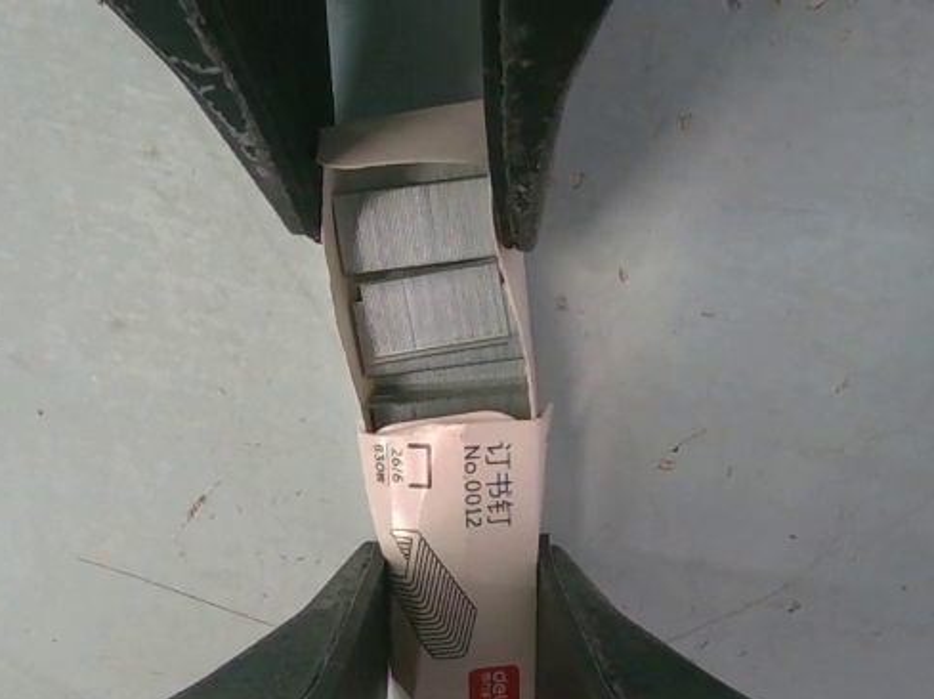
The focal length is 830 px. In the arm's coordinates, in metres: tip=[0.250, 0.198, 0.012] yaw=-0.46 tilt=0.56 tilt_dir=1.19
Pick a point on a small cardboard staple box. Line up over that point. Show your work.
Small cardboard staple box: at (453, 468)
Spot straight below the gripper: (460, 551)
Offset right in the image ≈ 0.000 m
Offset up in the image ≈ 0.022 m
Image right, in the arm's axes = (cos(yaw), sin(yaw)) = (cos(-0.46), sin(-0.46)) = (0.896, -0.444)
Image up, in the arm's axes = (-sin(yaw), cos(yaw)) = (0.444, 0.896)
Move = offset right × image right + offset up × image up = 0.000 × (0.896, -0.444) + 0.022 × (0.444, 0.896) = (0.010, 0.020) m
Goal = tip + move = (0.250, 0.198) + (0.010, 0.020) = (0.260, 0.218) m
Distance to move = √(0.010² + 0.020²) = 0.022 m
Lined up before the move (within 0.02 m)? 0.022 ≥ 0.02, so no
